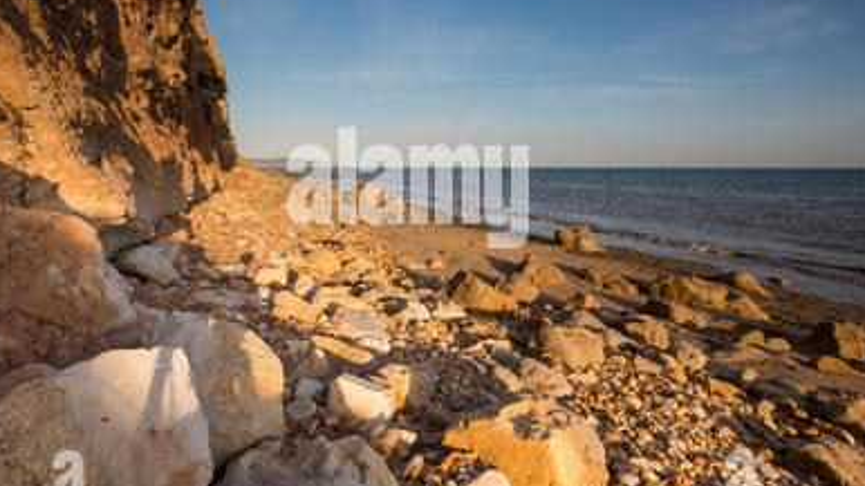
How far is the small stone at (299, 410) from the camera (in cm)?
282.8
